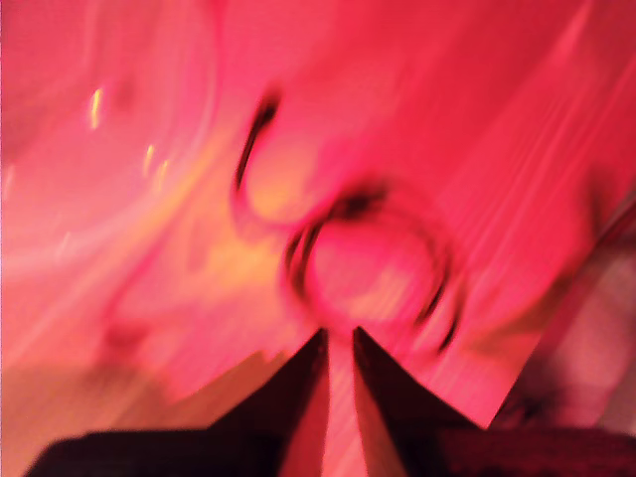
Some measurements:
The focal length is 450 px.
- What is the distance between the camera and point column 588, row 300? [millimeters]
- 248 millimeters
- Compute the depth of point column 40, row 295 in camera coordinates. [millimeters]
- 184 millimeters
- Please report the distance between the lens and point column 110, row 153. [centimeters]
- 18.5 centimeters
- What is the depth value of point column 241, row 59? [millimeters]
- 216 millimeters
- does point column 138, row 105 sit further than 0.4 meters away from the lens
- no
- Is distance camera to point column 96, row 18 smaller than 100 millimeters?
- no
